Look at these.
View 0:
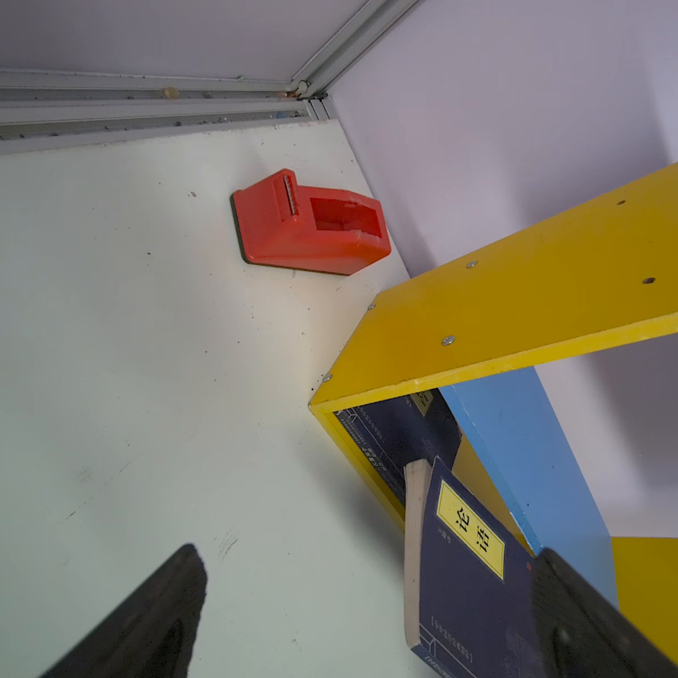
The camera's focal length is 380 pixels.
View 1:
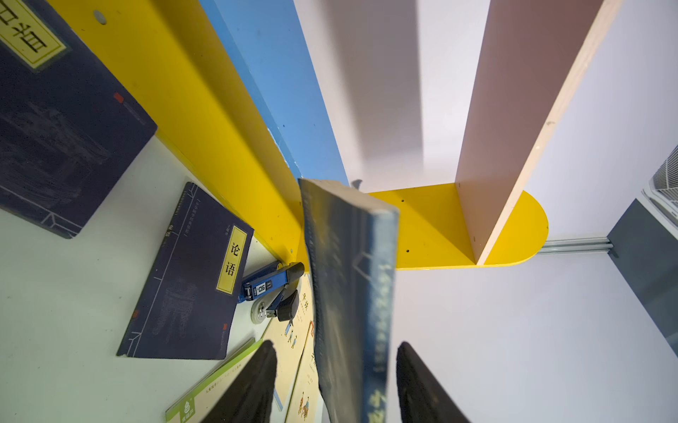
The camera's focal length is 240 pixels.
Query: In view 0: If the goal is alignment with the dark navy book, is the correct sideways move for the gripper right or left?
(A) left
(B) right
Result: B
